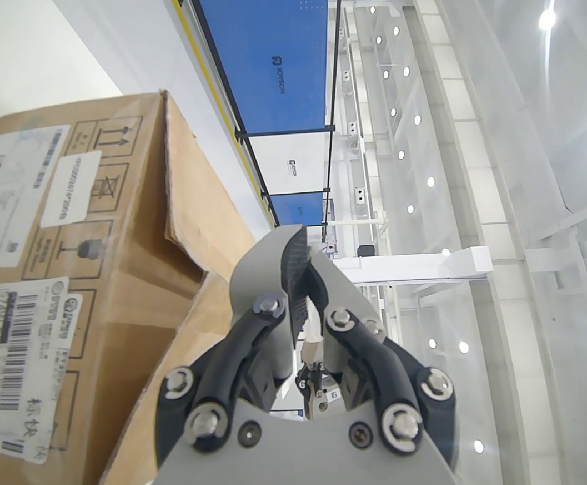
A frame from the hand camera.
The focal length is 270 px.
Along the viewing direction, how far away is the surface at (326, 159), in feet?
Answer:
11.8
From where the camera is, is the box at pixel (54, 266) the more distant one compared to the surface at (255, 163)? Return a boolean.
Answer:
false
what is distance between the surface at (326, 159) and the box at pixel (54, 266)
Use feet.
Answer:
12.0
